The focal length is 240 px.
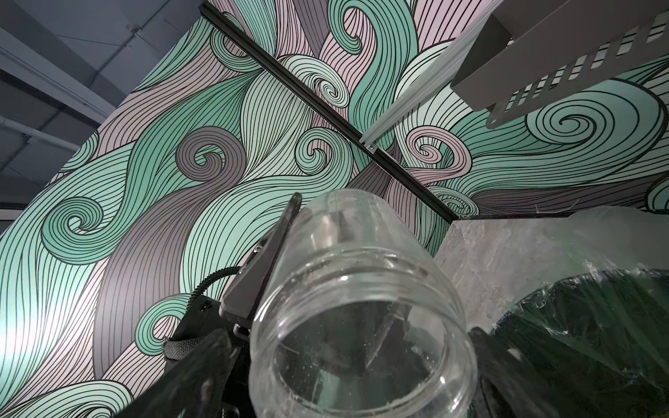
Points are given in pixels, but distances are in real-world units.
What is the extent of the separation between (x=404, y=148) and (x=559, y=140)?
0.333m

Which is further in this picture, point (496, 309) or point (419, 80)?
point (496, 309)

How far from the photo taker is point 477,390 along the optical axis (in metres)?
0.084

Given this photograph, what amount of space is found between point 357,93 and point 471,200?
1.361 feet

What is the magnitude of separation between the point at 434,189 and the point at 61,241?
97.6 cm

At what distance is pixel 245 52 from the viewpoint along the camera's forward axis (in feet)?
2.208

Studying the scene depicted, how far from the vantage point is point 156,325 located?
605 mm

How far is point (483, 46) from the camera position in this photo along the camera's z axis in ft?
0.865

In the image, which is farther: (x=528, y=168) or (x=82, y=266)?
(x=82, y=266)

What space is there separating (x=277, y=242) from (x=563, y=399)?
133mm

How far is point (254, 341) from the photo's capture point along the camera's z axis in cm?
7.4

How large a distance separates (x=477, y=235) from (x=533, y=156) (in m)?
0.255

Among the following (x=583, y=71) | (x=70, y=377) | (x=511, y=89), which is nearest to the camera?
(x=583, y=71)

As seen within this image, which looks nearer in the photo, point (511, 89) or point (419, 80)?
point (511, 89)

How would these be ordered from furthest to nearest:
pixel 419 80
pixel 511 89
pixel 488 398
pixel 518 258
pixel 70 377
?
pixel 70 377
pixel 518 258
pixel 419 80
pixel 511 89
pixel 488 398

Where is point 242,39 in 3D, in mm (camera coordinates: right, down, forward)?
(-247, -427, 641)

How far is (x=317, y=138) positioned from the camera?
28.23 inches

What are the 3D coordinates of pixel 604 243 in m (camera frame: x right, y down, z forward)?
(0.200, 0.024, 0.168)

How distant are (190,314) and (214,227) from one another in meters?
0.468

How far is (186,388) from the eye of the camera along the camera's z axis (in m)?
0.077

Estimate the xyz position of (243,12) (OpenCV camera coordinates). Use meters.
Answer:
(-0.231, -0.465, 0.601)

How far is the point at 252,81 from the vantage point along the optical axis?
678mm

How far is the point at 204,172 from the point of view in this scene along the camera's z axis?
644mm
